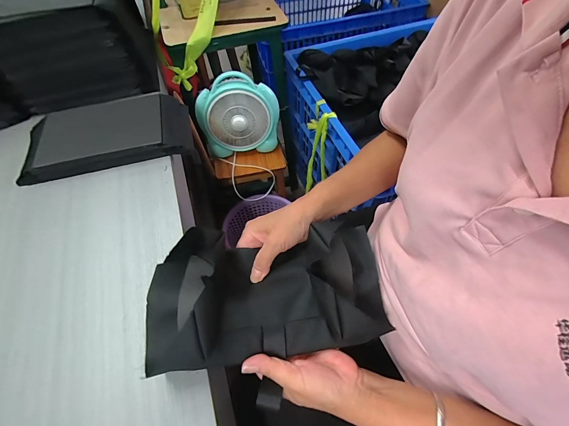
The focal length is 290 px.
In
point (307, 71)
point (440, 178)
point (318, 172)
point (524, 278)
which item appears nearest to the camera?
point (524, 278)

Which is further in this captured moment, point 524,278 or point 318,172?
point 318,172

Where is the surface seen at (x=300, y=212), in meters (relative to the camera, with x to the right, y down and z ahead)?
(0.021, -0.001, 0.377)

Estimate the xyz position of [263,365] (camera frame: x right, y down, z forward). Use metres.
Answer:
(-0.023, 0.167, 0.322)

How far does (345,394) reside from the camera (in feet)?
1.002

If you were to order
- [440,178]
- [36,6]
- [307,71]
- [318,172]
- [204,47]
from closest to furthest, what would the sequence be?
[440,178] < [36,6] < [204,47] < [307,71] < [318,172]

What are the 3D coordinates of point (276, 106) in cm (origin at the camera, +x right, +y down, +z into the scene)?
(-2.5, -31.8, 87.4)

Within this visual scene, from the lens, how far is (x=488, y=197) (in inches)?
8.30

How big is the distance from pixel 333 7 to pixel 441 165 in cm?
196.9

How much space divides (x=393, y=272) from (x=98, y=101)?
2.203 ft

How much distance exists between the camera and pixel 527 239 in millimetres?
193

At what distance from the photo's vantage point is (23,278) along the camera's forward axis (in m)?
0.447

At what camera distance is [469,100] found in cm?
22.3

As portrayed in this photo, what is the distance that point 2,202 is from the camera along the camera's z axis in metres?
0.508

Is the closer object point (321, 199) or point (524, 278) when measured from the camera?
point (524, 278)

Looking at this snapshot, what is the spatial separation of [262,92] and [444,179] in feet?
2.291

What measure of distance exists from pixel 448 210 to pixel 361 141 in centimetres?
65.9

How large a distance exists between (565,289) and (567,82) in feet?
0.393

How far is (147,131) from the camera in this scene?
684mm

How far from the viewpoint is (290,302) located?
0.356 m

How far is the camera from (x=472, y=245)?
0.238m

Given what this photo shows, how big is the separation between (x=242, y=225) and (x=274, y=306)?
69.9cm

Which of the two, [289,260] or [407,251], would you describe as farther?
[289,260]
